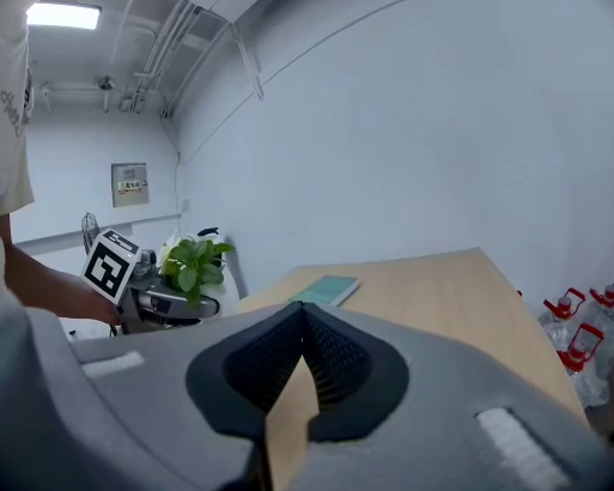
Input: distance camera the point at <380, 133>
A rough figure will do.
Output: It's about 734 millimeters away.
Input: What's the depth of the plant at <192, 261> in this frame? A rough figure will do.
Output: That's 219 millimeters.
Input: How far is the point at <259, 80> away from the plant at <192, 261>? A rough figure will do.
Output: Around 1472 millimeters, point to point.
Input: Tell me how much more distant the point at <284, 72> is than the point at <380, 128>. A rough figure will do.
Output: About 151 millimeters further away.
